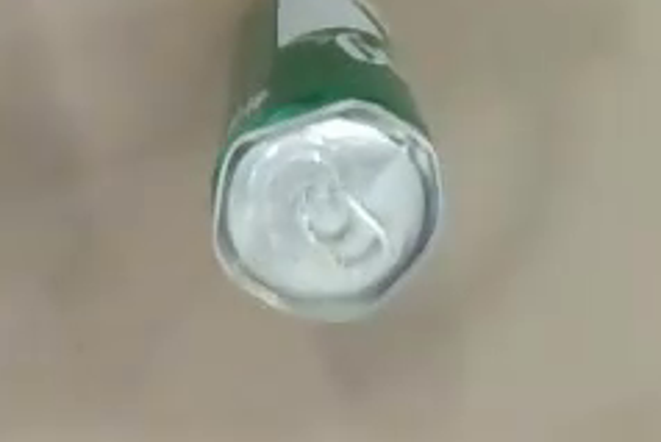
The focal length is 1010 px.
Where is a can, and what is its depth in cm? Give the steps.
Position in the image: (329, 179)
Edges: (223, 148), (434, 148)
Apparent size = 434 − 223 = 211 px
Physical size ≈ 4.6 cm
Depth = focal length × physical size / apparent size = 1010 × 4.6 / 211 = 22.0 cm
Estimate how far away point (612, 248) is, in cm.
38.6
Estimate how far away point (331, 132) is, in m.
0.211
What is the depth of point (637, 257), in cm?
38.9
